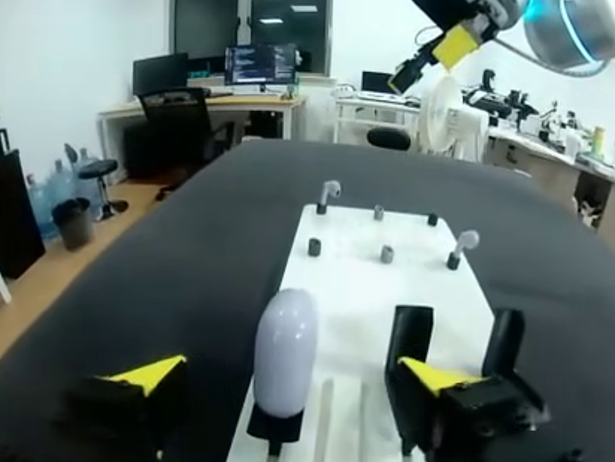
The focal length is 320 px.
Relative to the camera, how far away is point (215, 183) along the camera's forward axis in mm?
421

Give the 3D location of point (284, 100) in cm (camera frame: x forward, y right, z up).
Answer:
(199.0, -14.7, 87.7)

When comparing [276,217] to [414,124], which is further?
[414,124]

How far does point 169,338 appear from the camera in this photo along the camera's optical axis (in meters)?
0.173

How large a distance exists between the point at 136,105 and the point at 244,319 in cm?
264.3

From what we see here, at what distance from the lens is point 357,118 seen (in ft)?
7.531

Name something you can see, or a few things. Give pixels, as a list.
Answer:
- walls (54,29)
- window (254,17)

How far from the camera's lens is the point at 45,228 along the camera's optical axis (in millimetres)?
1553

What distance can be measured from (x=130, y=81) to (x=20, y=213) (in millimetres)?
1706

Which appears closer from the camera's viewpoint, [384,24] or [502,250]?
[502,250]

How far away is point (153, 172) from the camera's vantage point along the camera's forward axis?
2697 mm

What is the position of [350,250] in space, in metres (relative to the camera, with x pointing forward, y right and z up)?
(0.264, 0.036, -0.016)

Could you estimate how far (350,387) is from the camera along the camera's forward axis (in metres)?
0.144

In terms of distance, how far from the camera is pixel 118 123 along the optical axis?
237.3cm

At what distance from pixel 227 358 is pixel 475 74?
2859 mm

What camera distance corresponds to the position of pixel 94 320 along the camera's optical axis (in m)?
0.177

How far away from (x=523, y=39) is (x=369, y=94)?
1572 millimetres

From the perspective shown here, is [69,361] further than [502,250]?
No
